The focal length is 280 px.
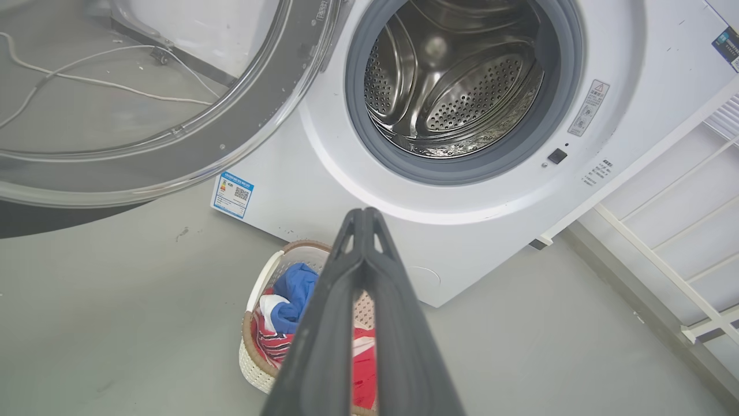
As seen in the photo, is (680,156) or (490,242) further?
(680,156)

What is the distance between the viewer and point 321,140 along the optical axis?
20.06 inches

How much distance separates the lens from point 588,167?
17.84 inches

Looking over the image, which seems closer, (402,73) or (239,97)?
(239,97)

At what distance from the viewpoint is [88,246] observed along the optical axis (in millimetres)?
488

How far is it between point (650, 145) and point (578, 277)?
3.855ft

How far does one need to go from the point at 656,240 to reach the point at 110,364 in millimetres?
2282

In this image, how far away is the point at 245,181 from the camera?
569 mm

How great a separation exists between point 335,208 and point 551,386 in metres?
0.797

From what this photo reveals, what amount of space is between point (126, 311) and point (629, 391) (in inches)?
57.24

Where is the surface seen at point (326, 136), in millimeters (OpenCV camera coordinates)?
(-73, -112, 505)

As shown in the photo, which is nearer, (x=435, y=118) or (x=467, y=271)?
(x=467, y=271)

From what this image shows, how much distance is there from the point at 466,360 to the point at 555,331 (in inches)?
18.63

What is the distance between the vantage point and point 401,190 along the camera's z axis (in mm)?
550

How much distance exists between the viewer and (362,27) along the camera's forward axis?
0.401 metres

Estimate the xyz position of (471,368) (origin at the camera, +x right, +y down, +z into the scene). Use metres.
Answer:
(0.259, 0.421, 0.692)

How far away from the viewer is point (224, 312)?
0.520 meters

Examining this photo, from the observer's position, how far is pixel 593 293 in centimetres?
128.9

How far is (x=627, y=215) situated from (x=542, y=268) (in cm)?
80.0

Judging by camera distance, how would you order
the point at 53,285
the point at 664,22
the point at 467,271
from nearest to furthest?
the point at 664,22 → the point at 53,285 → the point at 467,271

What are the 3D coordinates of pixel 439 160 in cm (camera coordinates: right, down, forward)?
(13.3, -7.1, 52.2)

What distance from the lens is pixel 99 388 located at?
0.371 meters

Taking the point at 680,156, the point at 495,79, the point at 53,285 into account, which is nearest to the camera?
the point at 53,285
